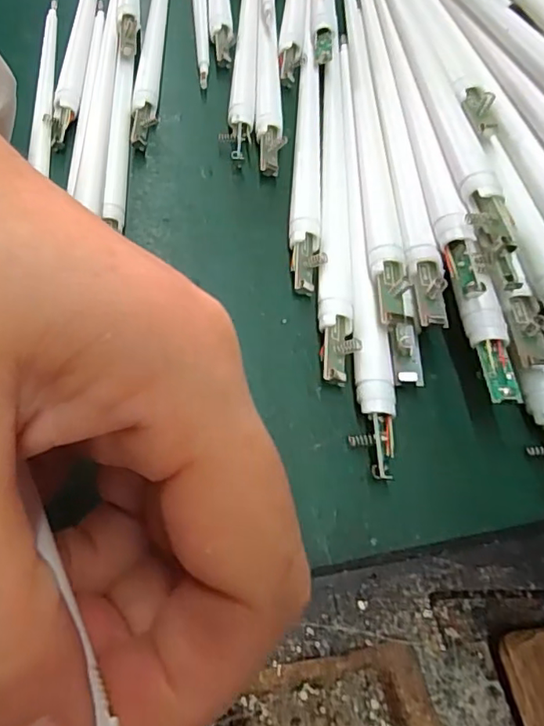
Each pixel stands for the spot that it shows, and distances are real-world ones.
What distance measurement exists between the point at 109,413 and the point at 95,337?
1.2cm

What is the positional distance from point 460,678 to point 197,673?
9.3cm

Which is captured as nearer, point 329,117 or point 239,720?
point 239,720

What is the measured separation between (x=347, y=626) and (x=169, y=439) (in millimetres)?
98

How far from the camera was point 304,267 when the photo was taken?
20.1cm

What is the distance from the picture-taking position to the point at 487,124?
0.205m

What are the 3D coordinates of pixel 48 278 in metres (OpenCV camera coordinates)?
(-0.035, -0.014, 0.075)

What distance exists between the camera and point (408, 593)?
168mm

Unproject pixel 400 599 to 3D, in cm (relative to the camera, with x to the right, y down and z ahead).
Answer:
(2.8, 5.5, 16.8)

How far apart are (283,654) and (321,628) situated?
0.038ft

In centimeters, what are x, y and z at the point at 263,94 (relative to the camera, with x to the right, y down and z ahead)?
(-0.5, -12.1, 21.9)

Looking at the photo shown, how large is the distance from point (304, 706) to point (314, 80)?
225 mm

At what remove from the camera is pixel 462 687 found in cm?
16.5

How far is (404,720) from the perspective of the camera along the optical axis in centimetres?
15.9

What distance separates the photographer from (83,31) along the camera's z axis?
0.749 feet

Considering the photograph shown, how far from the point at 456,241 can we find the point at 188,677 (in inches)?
5.91

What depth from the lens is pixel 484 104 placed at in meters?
0.206

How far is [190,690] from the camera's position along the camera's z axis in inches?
3.67

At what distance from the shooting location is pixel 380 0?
0.855ft
